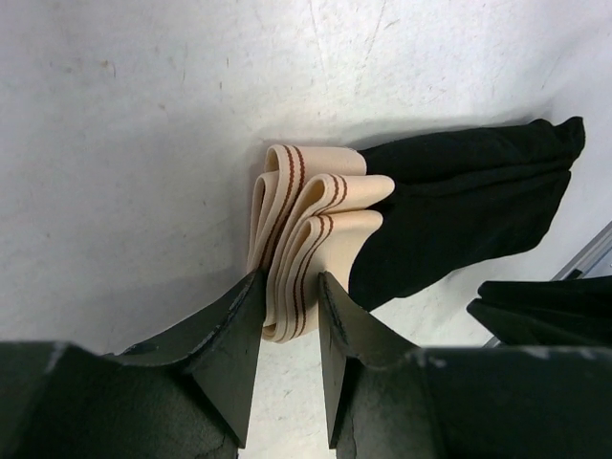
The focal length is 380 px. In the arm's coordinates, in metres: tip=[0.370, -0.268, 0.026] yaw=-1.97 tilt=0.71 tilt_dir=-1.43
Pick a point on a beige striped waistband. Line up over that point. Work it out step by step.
Beige striped waistband: at (306, 225)
Where the gripper would land: (291, 277)
Offset right in the image ≈ 0.002 m
Offset up in the image ≈ 0.027 m
Image right, in the arm's axes = (cos(yaw), sin(yaw)) = (cos(-1.97), sin(-1.97)) = (-0.389, -0.921)
Image up, in the arm's axes = (-sin(yaw), cos(yaw)) = (0.921, -0.389)
Move = offset right × image right + offset up × image up = 0.002 × (-0.389, -0.921) + 0.027 × (0.921, -0.389) = (0.024, -0.012) m
Goal = tip + move = (0.370, -0.268) + (0.024, -0.012) = (0.394, -0.280) m
Distance to move = √(0.024² + (-0.012)²) = 0.027 m
Lined up already (within 0.02 m)? 0.027 ≥ 0.02, so no
